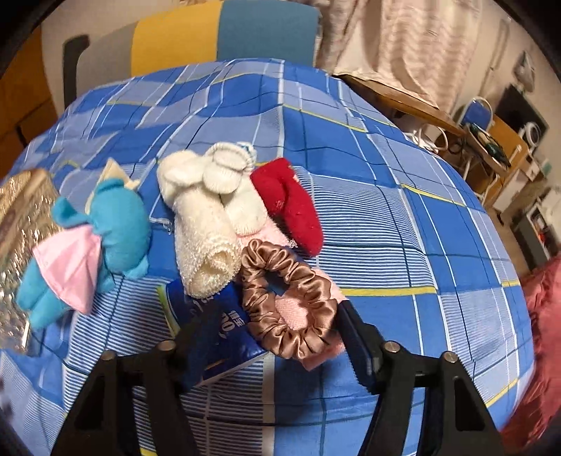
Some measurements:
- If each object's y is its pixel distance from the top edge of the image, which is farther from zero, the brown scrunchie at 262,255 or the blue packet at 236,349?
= the blue packet
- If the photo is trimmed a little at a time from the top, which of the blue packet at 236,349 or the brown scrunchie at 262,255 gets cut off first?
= the brown scrunchie
